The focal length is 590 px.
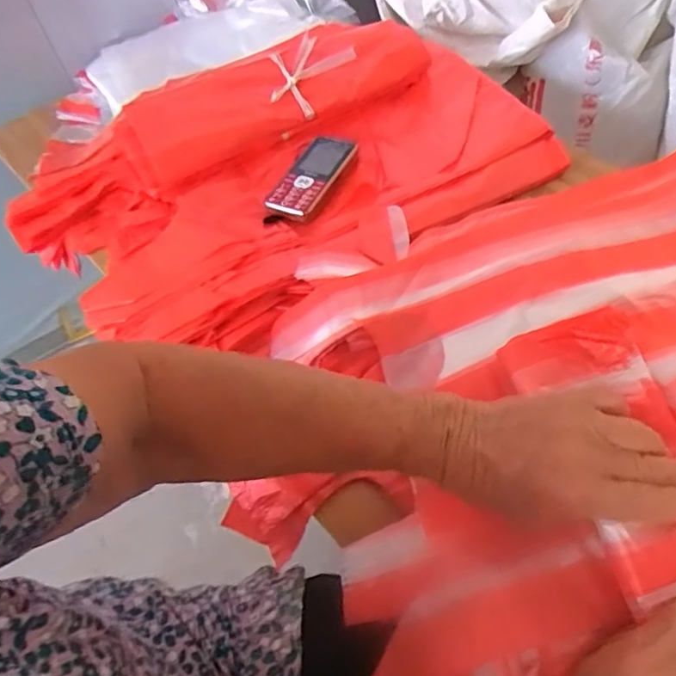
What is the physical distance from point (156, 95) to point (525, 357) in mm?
524

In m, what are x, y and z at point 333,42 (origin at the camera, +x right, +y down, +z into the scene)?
(-0.006, -0.359, 0.691)

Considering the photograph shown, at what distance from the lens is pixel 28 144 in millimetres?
802

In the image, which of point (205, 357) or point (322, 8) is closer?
point (205, 357)

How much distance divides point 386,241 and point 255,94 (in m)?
0.24

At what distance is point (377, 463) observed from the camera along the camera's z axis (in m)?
0.36

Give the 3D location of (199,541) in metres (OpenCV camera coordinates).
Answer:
(-0.201, 0.296, 0.908)

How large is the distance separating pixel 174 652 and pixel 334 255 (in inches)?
12.90

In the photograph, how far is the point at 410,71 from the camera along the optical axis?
26.60 inches

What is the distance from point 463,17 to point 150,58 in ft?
1.43

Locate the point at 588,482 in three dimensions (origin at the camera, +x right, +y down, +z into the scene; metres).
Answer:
(0.138, 0.079, 0.322)

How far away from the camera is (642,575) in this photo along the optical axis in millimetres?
328

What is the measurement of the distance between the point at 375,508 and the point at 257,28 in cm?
69.5

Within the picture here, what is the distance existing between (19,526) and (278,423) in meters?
0.13

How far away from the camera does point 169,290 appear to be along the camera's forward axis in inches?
21.94

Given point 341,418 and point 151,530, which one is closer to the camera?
point 341,418

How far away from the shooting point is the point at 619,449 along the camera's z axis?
330 millimetres

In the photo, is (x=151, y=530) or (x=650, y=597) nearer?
(x=650, y=597)

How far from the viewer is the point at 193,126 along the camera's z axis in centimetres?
62.4

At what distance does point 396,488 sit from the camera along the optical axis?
17.66 inches

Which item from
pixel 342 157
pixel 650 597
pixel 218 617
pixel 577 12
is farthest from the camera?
pixel 577 12

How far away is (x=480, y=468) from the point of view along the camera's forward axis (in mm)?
344

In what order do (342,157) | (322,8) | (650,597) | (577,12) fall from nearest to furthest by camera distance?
1. (650,597)
2. (342,157)
3. (577,12)
4. (322,8)
